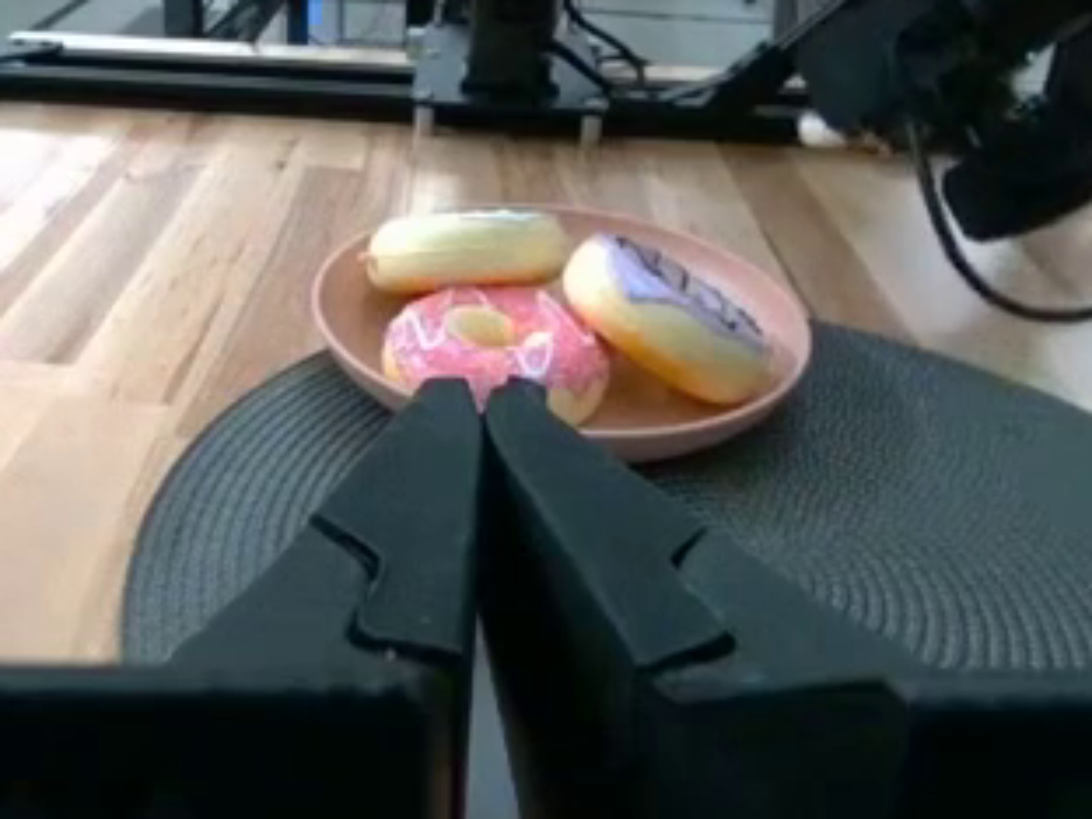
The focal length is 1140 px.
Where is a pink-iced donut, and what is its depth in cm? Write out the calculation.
Position in the image: (484, 337)
Opposite edges: (388, 322), (608, 365)
Size in pixels = √((608 - 388)² + (365 - 322)²) = 224 px
Actual size ≈ 8.0 cm
Distance = focal length × actual size / size in pixels = 1140 × 8.0 / 224 = 40.7 cm
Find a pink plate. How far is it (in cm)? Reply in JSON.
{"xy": [652, 425], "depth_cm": 39.8}
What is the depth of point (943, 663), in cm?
30.4
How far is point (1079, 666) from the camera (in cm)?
30.7
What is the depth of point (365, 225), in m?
0.594
